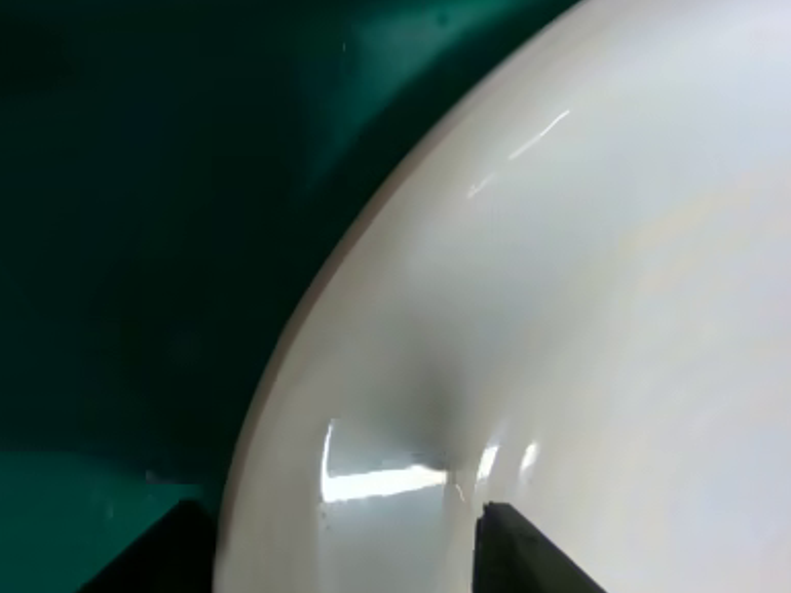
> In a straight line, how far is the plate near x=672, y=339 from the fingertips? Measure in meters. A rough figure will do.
About 0.06 m.
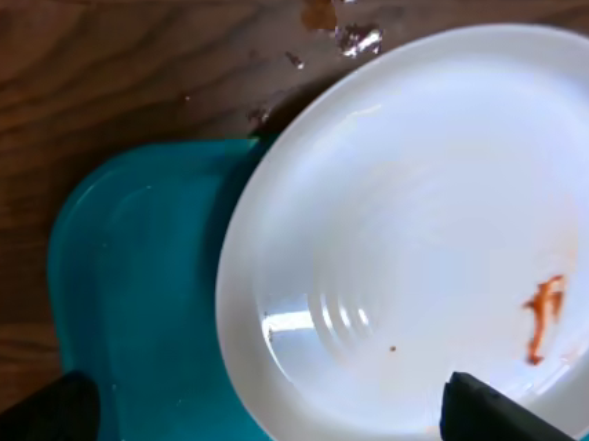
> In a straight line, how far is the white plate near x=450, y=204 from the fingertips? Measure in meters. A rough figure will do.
About 0.13 m.
